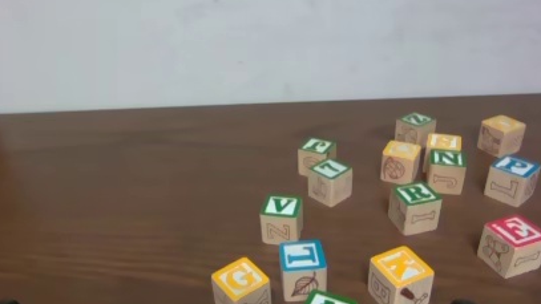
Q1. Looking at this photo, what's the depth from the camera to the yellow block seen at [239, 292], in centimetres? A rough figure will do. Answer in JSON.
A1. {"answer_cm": 27}

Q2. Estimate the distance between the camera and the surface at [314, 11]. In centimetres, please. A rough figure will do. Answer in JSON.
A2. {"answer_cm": 56}

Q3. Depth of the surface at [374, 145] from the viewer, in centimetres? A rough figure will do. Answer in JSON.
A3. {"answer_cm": 50}

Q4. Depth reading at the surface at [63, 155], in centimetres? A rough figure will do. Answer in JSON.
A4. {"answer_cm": 52}

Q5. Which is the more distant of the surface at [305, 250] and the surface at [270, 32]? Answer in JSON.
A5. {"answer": "surface at [270, 32]"}

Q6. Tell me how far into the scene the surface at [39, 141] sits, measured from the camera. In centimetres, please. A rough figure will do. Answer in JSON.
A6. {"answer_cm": 56}

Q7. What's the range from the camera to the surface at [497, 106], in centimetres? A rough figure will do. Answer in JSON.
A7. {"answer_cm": 56}

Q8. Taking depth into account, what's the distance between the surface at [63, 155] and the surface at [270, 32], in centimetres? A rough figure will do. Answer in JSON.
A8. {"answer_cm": 31}

